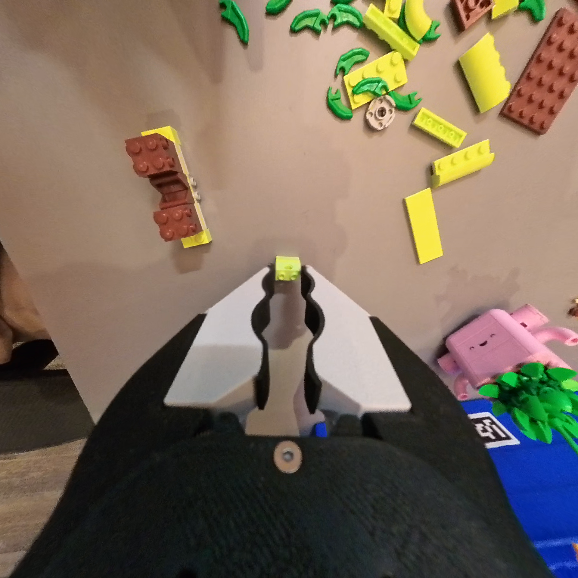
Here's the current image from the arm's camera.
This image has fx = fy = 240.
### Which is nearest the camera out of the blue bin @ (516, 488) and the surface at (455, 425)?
The surface at (455, 425)

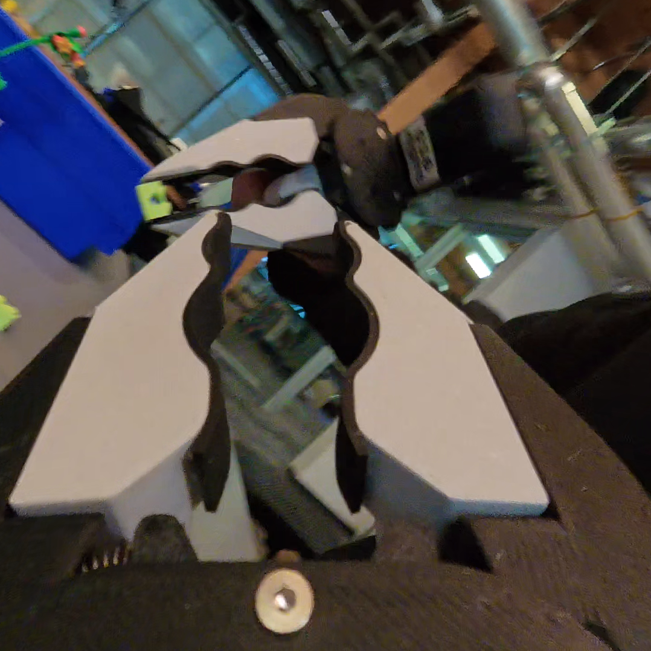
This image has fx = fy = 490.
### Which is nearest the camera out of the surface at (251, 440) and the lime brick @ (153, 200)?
The lime brick @ (153, 200)

